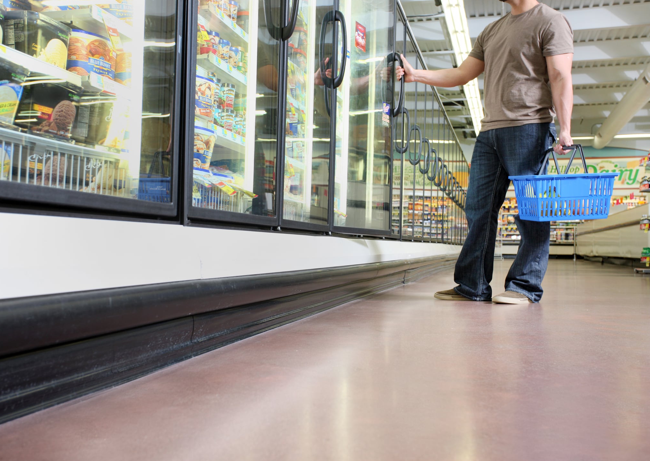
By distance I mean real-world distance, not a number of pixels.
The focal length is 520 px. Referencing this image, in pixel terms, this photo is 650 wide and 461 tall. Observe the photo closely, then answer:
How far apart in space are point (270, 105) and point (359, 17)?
173cm

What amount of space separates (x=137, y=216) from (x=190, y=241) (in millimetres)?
161

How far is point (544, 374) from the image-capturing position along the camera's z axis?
1.20m

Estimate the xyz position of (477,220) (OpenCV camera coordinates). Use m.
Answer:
(0.81, -0.05, 2.77)

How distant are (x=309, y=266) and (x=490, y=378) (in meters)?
1.11

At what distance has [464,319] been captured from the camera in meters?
2.08

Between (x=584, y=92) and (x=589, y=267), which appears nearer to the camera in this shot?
(x=589, y=267)

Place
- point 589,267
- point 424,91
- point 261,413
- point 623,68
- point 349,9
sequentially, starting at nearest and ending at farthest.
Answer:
point 261,413
point 349,9
point 424,91
point 589,267
point 623,68

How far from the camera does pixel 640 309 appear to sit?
2534 millimetres

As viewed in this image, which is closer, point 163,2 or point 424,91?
point 163,2

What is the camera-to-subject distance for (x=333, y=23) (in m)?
2.69

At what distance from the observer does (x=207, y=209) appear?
4.95ft

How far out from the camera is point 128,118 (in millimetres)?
1337

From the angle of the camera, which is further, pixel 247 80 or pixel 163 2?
pixel 247 80

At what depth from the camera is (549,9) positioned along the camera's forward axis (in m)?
2.57

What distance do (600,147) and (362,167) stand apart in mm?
15134

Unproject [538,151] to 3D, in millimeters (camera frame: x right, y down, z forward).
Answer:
(1063, -395, 2583)

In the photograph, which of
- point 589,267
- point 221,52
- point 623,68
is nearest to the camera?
point 221,52

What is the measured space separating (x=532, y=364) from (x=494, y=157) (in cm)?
170

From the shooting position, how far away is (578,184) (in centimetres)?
226

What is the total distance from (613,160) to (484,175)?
16320mm

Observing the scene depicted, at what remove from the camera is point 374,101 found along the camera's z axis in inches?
146

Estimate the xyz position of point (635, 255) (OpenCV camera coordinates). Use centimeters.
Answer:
(504, 41, 842)
